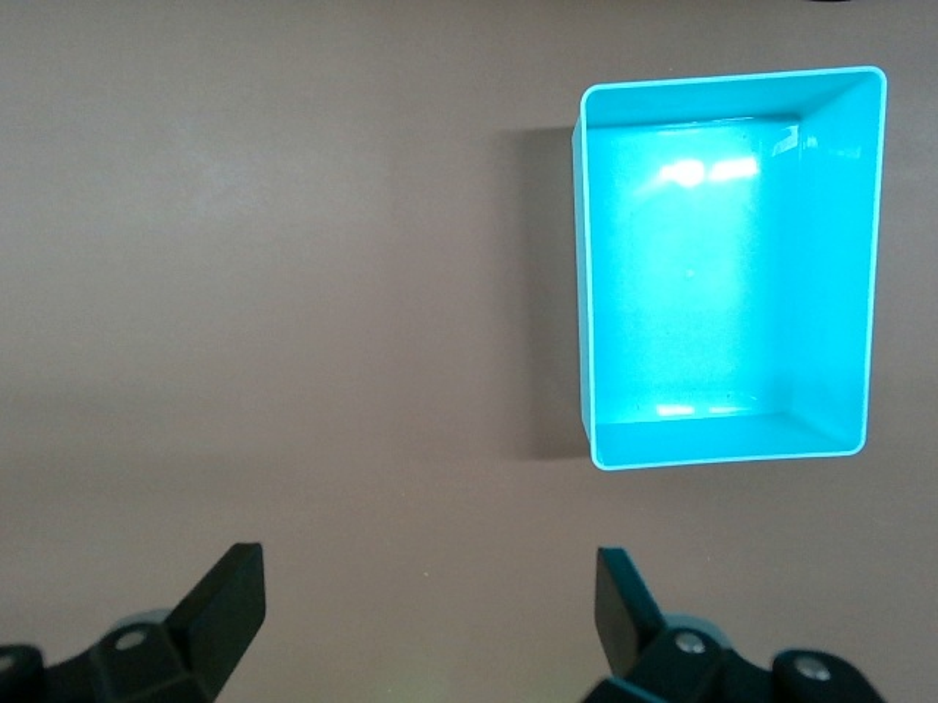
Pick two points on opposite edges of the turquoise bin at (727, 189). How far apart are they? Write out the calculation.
True size ≈ 32.8 cm
Edge pixels: (728, 76), (741, 461)
Size in pixels = sqrt((741 - 728)^2 + (461 - 76)^2) = 385 px
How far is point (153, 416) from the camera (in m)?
0.60
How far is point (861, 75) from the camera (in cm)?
45.1
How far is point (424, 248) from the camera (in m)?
0.57
